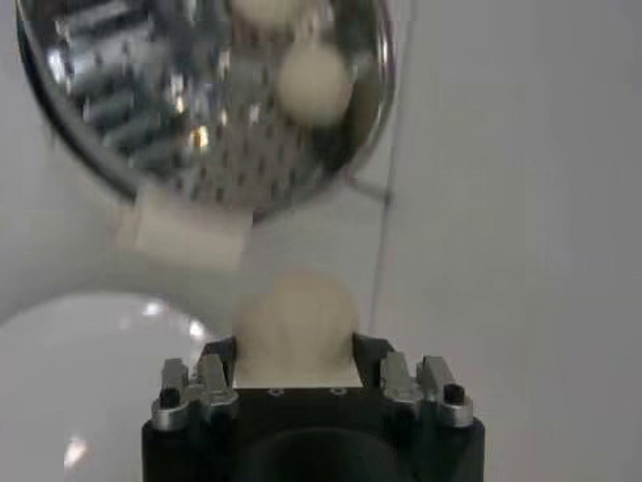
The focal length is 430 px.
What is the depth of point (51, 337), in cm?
42.5
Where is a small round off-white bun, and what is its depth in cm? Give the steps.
Location: (313, 79)
Endpoints: (314, 42), (314, 126)
Apparent size = 126 - 42 = 84 px
True size ≈ 7.5 cm
Depth = focal length × true size / apparent size = 430 × 7.5 / 84 = 38.4 cm
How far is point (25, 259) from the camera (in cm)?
43.1
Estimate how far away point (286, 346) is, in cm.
22.0
